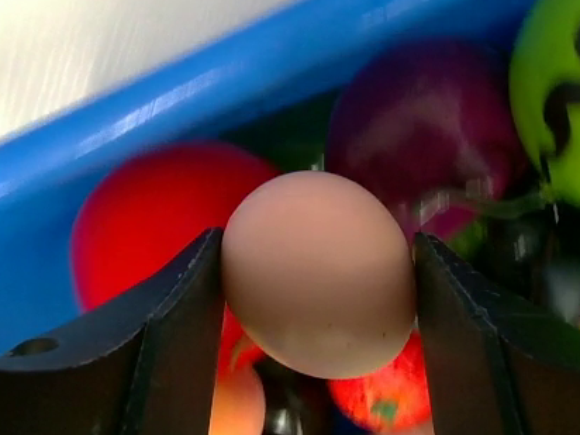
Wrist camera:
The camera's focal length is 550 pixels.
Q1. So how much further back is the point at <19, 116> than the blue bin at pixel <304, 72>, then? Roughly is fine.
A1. 15 centimeters more distance.

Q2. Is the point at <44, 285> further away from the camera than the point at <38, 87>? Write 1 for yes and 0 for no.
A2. 0

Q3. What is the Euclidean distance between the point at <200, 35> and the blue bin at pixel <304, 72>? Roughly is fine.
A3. Approximately 14 centimeters.

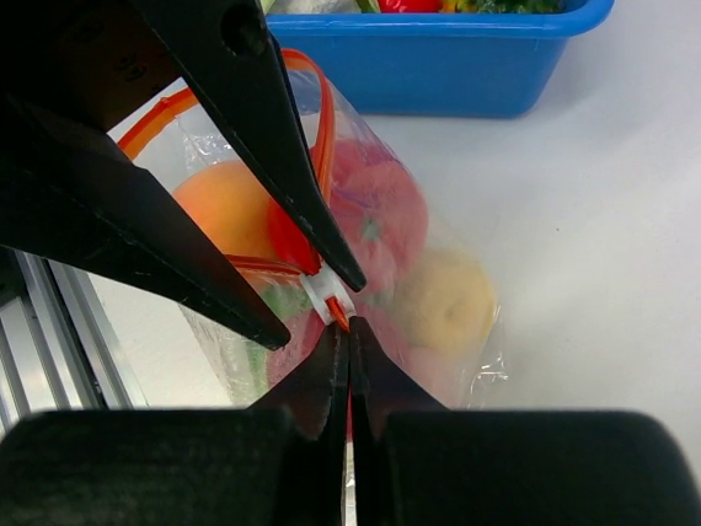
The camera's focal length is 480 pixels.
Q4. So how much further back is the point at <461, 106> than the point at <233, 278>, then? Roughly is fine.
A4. 30 centimeters more distance.

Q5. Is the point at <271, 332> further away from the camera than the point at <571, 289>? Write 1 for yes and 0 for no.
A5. 0

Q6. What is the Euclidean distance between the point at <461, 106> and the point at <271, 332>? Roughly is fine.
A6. Approximately 36 centimeters.

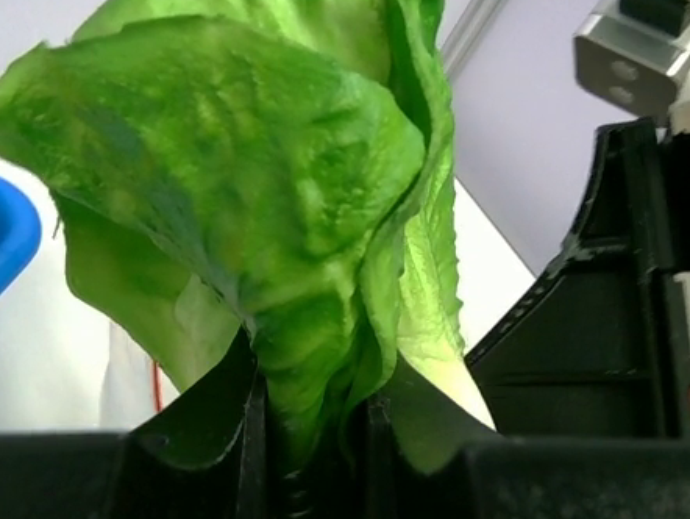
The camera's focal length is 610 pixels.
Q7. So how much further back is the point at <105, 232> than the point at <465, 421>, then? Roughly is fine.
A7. 3 centimeters more distance.

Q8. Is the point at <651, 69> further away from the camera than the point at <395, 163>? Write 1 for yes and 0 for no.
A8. 1

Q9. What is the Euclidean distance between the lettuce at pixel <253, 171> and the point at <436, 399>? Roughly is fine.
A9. Approximately 4 centimeters.

